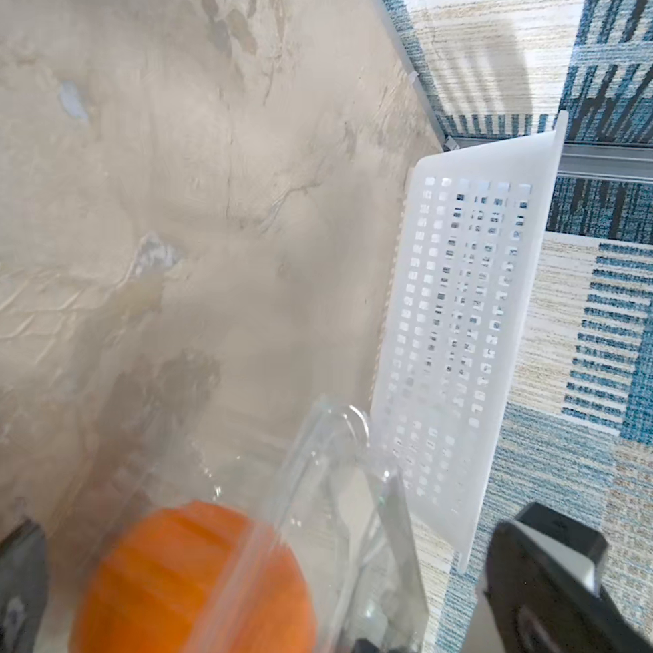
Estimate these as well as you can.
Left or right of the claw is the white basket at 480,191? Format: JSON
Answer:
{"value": "right"}
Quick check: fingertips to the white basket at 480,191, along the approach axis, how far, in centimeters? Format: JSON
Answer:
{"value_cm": 27.0}
